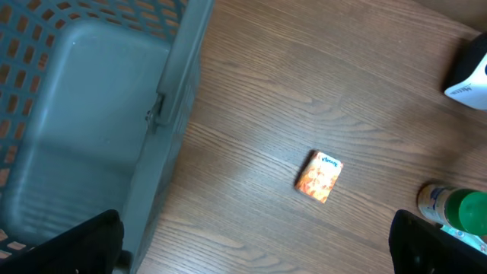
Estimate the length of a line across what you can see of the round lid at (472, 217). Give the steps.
Real span: about 6.0 cm
Opposite edges: (472, 192), (472, 234)
Apparent span = 234 - 192 = 42 px
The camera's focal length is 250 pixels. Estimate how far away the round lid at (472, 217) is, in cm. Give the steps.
Depth = focal length * real span / apparent span = 250 * 6.0 / 42 = 35.7 cm
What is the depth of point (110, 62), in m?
0.407
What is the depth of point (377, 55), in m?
0.456
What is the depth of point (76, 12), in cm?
37.7
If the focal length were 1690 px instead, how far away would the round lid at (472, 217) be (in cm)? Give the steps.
Depth = focal length * real span / apparent span = 1690 * 6.0 / 42 = 241.4 cm
